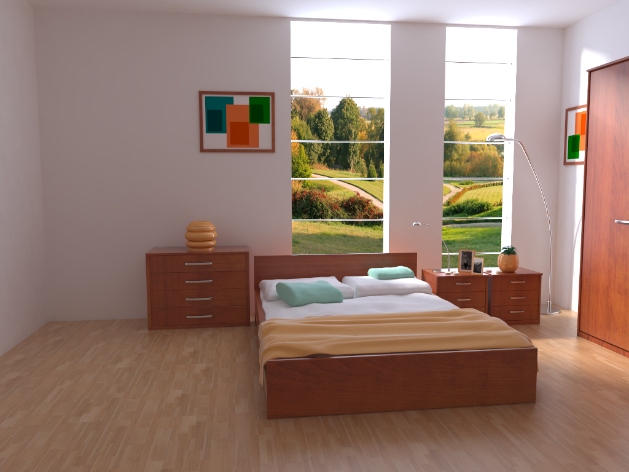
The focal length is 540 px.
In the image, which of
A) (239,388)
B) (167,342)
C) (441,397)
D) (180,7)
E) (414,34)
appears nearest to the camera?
(441,397)

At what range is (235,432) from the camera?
2.56 metres

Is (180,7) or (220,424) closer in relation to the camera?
(220,424)

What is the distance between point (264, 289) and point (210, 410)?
1557 mm

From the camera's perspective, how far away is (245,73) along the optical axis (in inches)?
184

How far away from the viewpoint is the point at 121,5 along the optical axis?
4375mm

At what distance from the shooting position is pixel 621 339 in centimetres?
370

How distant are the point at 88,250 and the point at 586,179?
4.03 meters

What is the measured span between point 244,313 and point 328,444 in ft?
7.06

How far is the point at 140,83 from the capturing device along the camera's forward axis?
180 inches

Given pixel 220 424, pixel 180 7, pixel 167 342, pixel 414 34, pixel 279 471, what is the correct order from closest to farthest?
pixel 279 471, pixel 220 424, pixel 167 342, pixel 180 7, pixel 414 34

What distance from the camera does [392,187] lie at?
4961 mm

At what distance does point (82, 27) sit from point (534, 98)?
4022 millimetres

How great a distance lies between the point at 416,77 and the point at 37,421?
3942mm

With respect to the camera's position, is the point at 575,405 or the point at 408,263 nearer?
the point at 575,405

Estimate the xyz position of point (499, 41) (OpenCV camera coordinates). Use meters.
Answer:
(2.29, -2.41, 6.74)

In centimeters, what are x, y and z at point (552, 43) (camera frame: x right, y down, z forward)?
(221, -178, 505)

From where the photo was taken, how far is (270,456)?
2.33 metres

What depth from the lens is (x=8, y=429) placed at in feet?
8.53

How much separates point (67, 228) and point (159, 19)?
6.26 feet

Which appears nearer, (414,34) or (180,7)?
(180,7)

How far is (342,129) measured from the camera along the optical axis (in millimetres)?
6941

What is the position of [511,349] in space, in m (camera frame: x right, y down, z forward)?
(1.03, 0.59, 2.85)
